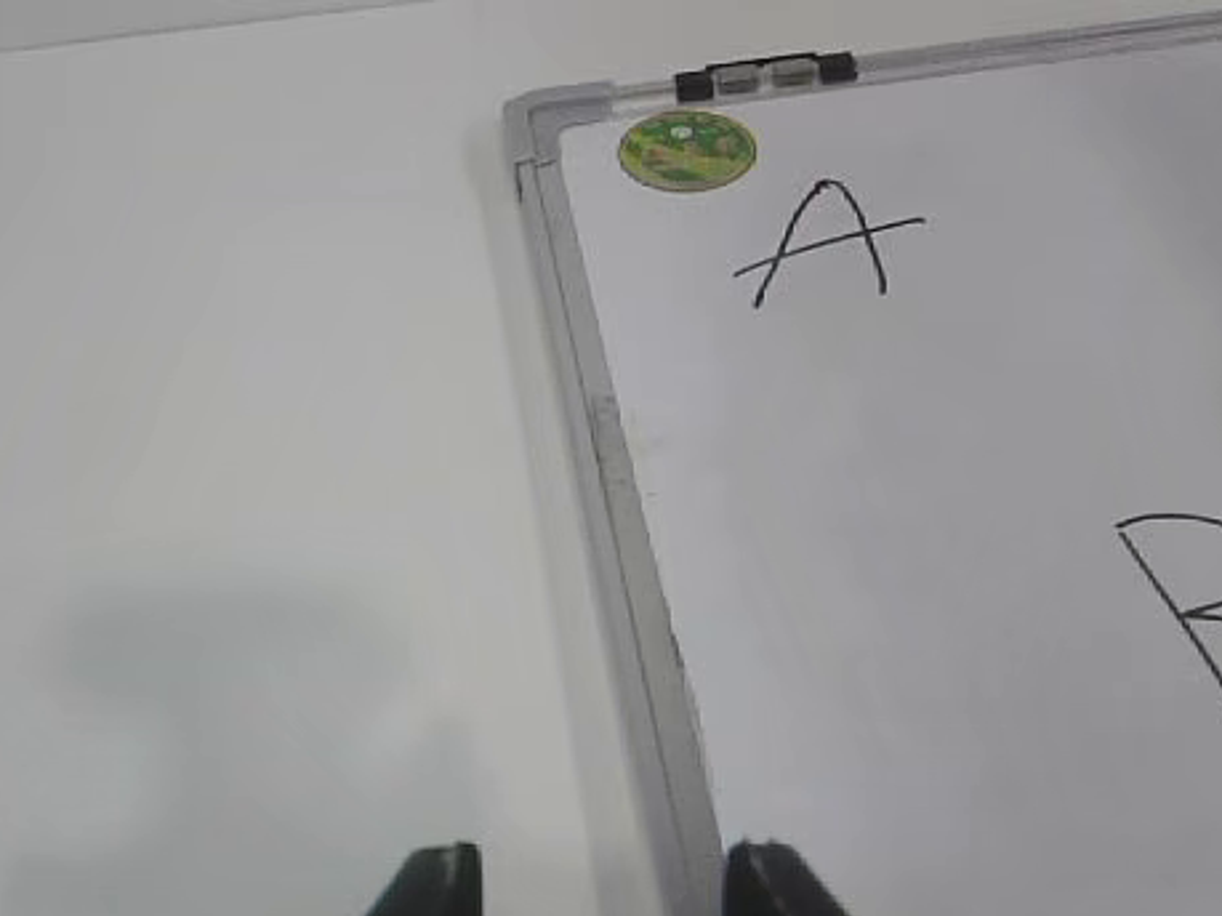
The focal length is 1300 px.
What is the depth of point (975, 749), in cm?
37.7
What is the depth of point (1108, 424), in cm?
45.5
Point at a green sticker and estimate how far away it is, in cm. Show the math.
Pixel: (680, 153)
Edges: (618, 153), (754, 153)
Span in pixels = 754 - 618 = 136 px
Physical span ≈ 5.7 cm
Depth = focal length · physical span / span in pixels = 1300 · 5.7 / 136 = 54.5 cm
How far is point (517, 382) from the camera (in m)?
0.479
